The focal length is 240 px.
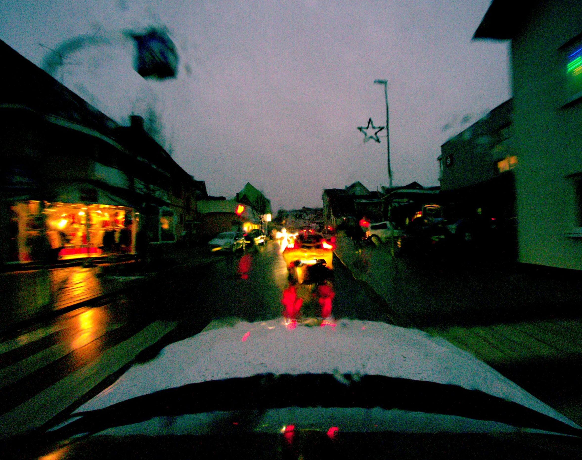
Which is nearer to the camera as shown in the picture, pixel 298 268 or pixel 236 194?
pixel 298 268

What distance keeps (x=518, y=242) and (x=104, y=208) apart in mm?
17756

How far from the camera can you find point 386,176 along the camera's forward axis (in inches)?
436

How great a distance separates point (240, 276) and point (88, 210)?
9.18 m

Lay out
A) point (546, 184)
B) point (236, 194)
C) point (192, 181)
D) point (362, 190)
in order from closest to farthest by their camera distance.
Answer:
point (546, 184), point (192, 181), point (236, 194), point (362, 190)

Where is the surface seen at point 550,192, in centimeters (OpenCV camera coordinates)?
(588, -84, 505)

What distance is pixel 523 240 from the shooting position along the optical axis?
225 inches

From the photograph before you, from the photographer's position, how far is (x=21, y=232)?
10745 millimetres

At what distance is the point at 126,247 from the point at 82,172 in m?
4.16

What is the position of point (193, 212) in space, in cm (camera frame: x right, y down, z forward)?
(-1071, -189, 2736)

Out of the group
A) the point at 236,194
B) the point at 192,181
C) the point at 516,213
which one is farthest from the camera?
the point at 236,194

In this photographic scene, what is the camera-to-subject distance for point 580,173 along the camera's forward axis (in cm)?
453

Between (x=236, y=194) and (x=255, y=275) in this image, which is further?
(x=236, y=194)

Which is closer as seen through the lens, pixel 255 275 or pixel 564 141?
pixel 564 141

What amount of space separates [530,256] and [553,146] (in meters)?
2.58

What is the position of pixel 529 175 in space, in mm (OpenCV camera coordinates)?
(5859, -1312, 5523)

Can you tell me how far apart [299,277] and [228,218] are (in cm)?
2220

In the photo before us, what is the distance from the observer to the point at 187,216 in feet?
82.6

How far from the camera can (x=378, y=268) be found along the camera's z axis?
8225mm

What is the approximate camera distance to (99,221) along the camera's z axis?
13640 millimetres

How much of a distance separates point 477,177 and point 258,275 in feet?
85.7

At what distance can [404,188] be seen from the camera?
78.8 feet

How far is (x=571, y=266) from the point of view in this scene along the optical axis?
15.4 ft
